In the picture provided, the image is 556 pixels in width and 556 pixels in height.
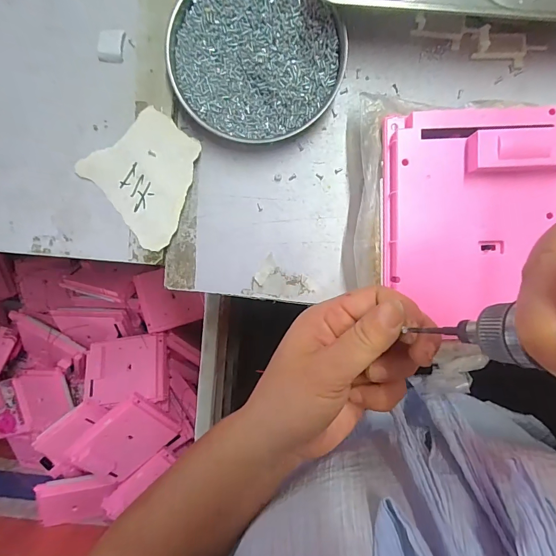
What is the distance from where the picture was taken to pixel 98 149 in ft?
0.999

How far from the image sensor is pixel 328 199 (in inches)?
12.16

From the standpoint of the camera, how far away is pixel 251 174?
309mm

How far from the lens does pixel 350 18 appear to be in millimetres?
286

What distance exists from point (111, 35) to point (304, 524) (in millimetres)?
384

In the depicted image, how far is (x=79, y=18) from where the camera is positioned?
11.81 inches

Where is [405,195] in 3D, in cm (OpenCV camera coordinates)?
(8.9, -5.8, 25.4)

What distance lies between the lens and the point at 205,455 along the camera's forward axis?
0.245 m

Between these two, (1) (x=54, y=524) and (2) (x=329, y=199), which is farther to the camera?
(1) (x=54, y=524)

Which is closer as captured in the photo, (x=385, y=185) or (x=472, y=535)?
(x=472, y=535)

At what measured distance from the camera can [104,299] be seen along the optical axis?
756mm

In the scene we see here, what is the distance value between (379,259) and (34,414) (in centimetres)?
92.8

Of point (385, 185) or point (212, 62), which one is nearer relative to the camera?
point (385, 185)

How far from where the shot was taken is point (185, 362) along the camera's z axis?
0.781m

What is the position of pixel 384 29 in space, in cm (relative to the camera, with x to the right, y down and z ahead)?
(8.6, -20.0, 29.4)

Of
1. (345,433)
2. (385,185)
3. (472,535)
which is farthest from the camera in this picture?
(385,185)

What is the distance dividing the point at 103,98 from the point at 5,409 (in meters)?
0.852

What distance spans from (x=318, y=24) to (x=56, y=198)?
0.257m

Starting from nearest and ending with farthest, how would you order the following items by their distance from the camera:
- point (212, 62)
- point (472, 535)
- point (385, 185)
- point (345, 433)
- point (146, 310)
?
point (472, 535) → point (345, 433) → point (385, 185) → point (212, 62) → point (146, 310)

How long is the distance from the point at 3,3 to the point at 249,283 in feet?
1.008

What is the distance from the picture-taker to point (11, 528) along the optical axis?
2.520 feet

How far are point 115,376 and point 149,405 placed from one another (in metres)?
0.096

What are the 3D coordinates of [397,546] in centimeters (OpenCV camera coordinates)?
(6.1, 13.7, 18.5)
